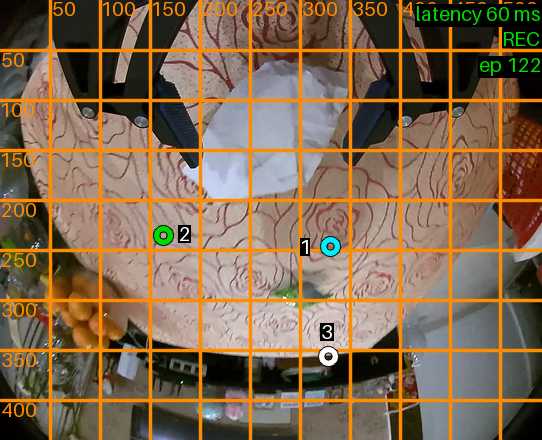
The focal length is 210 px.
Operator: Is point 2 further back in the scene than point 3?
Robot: No.
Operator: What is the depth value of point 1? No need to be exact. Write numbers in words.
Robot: Twenty-one centimetres.
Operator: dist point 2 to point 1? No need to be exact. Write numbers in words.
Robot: Eighteen centimetres.
